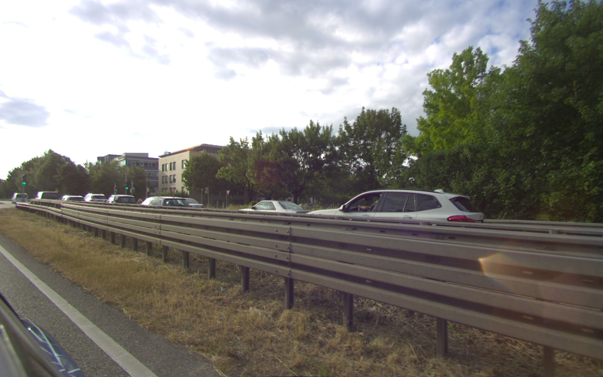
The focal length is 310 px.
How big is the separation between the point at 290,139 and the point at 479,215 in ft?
95.2

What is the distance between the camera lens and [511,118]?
14.8 metres

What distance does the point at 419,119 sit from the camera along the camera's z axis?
83.7 ft

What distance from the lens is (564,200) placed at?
46.2 feet

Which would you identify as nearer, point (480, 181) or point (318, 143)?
point (480, 181)

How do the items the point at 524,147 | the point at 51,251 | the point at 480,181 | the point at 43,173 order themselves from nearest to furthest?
the point at 51,251, the point at 524,147, the point at 480,181, the point at 43,173

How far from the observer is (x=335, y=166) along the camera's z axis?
33057 mm

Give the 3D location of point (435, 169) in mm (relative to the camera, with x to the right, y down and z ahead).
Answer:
(8415, -1066, 18959)

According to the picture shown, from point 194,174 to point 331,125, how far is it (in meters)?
42.1

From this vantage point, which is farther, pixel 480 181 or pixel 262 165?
pixel 262 165

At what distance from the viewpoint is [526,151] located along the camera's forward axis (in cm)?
1620

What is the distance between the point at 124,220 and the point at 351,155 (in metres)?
26.1

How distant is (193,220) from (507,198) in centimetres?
1656

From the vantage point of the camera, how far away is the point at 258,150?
3860 centimetres

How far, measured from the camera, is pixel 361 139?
3265 cm

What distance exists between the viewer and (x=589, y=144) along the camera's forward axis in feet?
44.8

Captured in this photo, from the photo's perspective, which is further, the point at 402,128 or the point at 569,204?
the point at 402,128

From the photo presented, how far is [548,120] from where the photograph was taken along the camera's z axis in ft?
51.9

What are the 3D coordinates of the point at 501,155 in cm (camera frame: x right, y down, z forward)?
(1067, -164, 1636)

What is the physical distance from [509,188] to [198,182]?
213 ft

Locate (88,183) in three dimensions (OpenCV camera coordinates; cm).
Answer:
(-4674, -81, 7018)

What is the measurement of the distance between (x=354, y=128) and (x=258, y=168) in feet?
37.4

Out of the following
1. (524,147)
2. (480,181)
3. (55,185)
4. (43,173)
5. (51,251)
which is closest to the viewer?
(51,251)
